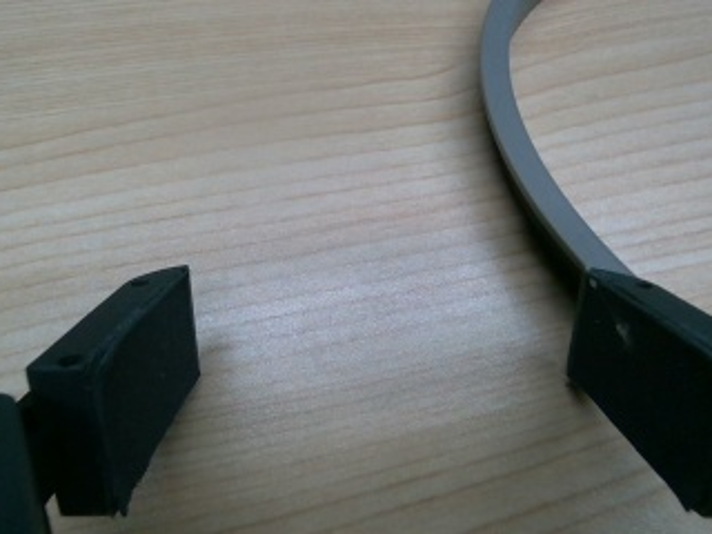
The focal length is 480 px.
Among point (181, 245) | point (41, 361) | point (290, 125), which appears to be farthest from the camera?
point (290, 125)

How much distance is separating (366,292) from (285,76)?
7.6 cm

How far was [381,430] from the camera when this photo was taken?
0.097 metres

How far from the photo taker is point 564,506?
3.62 inches

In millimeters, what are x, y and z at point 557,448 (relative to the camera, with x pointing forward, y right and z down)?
(97, 40, 36)

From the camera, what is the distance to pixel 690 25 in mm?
166

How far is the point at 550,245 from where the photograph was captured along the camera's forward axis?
120 mm

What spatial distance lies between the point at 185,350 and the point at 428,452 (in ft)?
0.166

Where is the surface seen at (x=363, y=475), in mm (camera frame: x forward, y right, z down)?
(93, 1, 40)

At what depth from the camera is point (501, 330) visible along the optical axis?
10.9 cm

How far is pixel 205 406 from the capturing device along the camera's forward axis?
0.320 ft

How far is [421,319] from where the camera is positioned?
10.9 centimetres

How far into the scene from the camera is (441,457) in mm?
95

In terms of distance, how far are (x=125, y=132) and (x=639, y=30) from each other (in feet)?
0.550

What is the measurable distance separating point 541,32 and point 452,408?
0.130 metres

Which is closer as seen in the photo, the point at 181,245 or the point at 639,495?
the point at 639,495

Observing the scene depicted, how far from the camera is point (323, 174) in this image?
0.128 metres

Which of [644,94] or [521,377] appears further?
[644,94]

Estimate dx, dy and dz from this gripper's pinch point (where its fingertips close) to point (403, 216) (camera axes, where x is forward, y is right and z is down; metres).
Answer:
(0.009, 0.007, -0.020)

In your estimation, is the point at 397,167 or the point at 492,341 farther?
the point at 397,167

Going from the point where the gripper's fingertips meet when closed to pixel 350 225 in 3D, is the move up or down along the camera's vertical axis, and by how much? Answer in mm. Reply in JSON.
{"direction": "up", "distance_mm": 18}

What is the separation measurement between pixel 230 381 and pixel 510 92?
0.307 ft

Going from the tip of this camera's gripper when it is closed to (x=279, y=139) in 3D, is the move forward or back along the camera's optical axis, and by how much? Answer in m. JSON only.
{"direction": "forward", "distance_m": 0.020}

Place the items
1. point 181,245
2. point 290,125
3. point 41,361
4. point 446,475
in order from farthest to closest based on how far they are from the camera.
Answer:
point 290,125
point 181,245
point 446,475
point 41,361

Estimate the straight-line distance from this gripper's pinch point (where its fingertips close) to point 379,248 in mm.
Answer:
13

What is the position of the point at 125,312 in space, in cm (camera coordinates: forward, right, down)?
(7.0, -3.4, 0.7)
